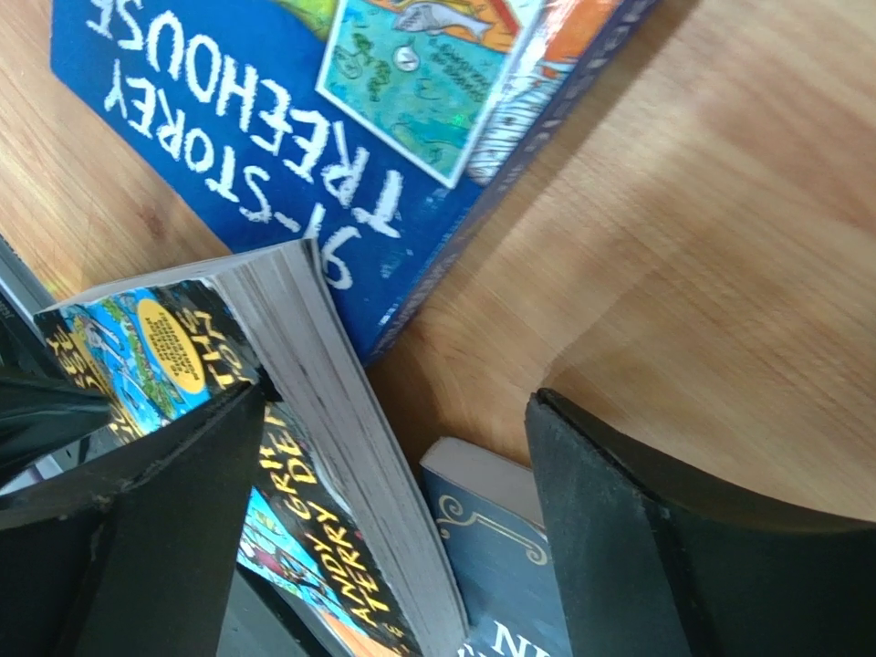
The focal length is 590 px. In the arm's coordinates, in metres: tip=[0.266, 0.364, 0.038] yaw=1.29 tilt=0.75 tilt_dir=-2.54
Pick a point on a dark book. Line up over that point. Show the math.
Dark book: at (480, 486)
Spot straight below the gripper: (444, 358)
Offset right in the image ≈ 0.020 m
Offset up in the image ≈ -0.029 m
Image right, in the arm's axes = (cos(yaw), sin(yaw)) = (cos(1.29), sin(1.29)) = (0.277, 0.961)
Image up, in the arm's axes = (-sin(yaw), cos(yaw)) = (-0.961, 0.277)
Move = offset right · image right + offset up · image up = 0.020 · (0.277, 0.961) + (-0.029) · (-0.961, 0.277) = (0.033, 0.011) m
Goal = tip + move = (0.266, 0.364) + (0.033, 0.011) = (0.299, 0.375) m
Distance to move = √(0.033² + 0.011²) = 0.035 m
Lined up before moving (within 0.02 m)? 0.035 ≥ 0.02, so no
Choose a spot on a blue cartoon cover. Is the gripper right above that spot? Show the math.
Blue cartoon cover: at (329, 117)
Spot straight below the gripper: (444, 358)
Offset right in the image ≈ -0.013 m
Offset up in the image ≈ 0.066 m
Image right, in the arm's axes = (cos(yaw), sin(yaw)) = (cos(1.29), sin(1.29)) = (0.277, 0.961)
Image up, in the arm's axes = (-sin(yaw), cos(yaw)) = (-0.961, 0.277)
Move = offset right · image right + offset up · image up = -0.013 · (0.277, 0.961) + 0.066 · (-0.961, 0.277) = (-0.067, 0.006) m
Goal = tip + move = (0.266, 0.364) + (-0.067, 0.006) = (0.199, 0.370) m
Distance to move = √((-0.067)² + 0.006²) = 0.067 m
Lined up (within 0.02 m)? 0.067 ≥ 0.02, so no
